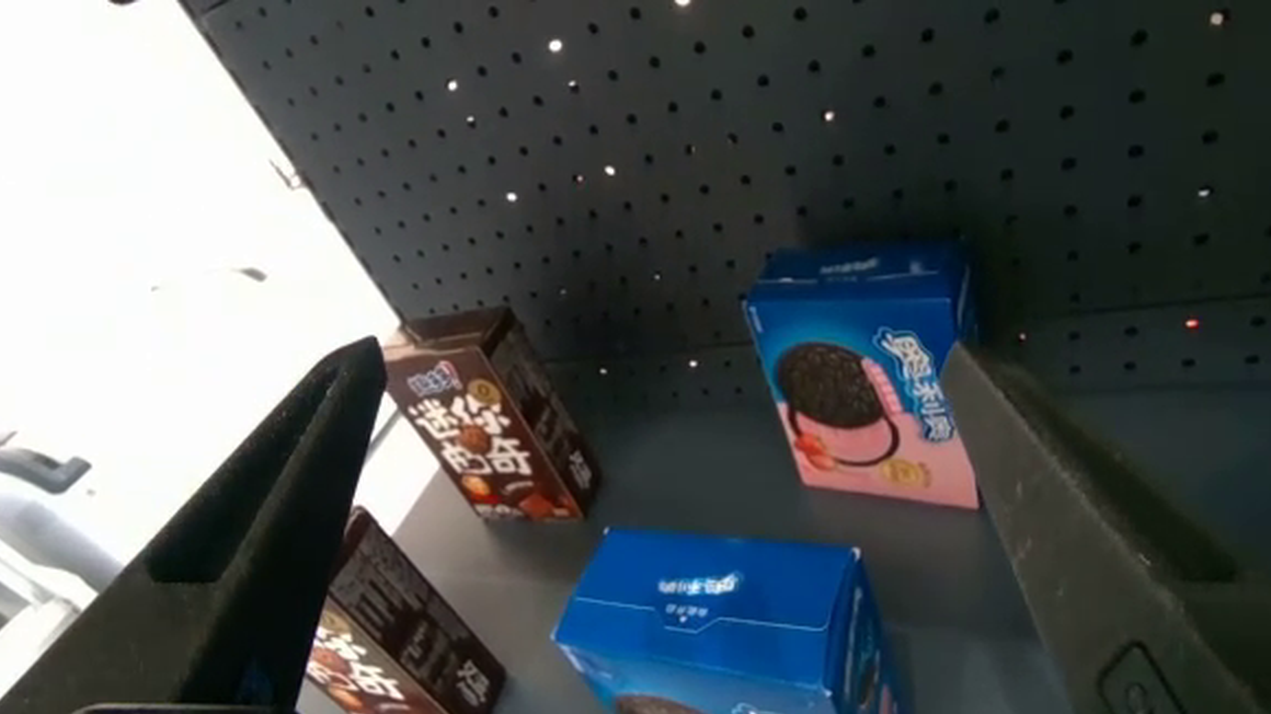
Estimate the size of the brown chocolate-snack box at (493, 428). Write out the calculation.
True size ~ 15.6 cm
Endpoints: (432, 318), (543, 517)
Size in the image = sqrt((543 - 432)**2 + (517 - 318)**2) = 228 px
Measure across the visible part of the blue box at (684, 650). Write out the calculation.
True size ~ 11.1 cm
Endpoints: (564, 650), (888, 650)
Size in the image = 888 - 564 = 324 px
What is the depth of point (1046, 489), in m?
0.099
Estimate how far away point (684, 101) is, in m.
0.371
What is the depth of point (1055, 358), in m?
0.400
